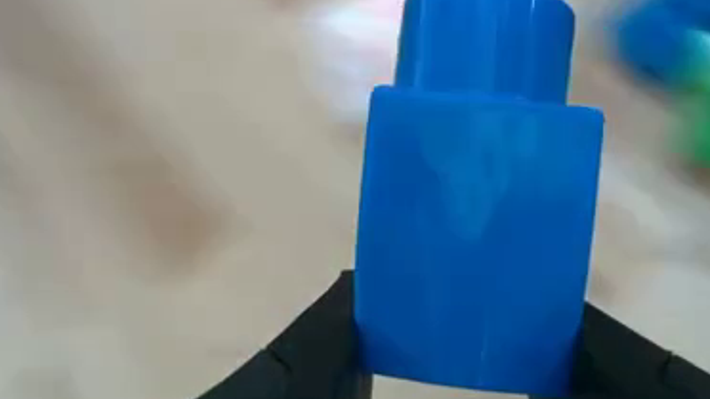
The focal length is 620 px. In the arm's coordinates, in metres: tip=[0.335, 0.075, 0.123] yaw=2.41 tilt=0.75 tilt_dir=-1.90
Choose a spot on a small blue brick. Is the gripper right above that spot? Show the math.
Small blue brick: at (483, 201)
Where the gripper would land: (450, 298)
Error right in the image ≈ 0.012 m
Error up in the image ≈ 0.009 m
Image right, in the arm's axes = (cos(yaw), sin(yaw)) = (cos(2.41), sin(2.41)) = (-0.744, 0.668)
Image up, in the arm's axes = (-sin(yaw), cos(yaw)) = (-0.668, -0.744)
Move = error right * image right + error up * image up = 0.012 * (-0.744, 0.668) + 0.009 * (-0.668, -0.744) = (-0.015, 0.001) m
New position = tip + move = (0.335, 0.075) + (-0.015, 0.001) = (0.320, 0.076) m
Length of the move = sqrt((-0.015)^2 + 0.001^2) = 0.015 m
Lined up (within 0.02 m)? 0.015 < 0.02, so yes
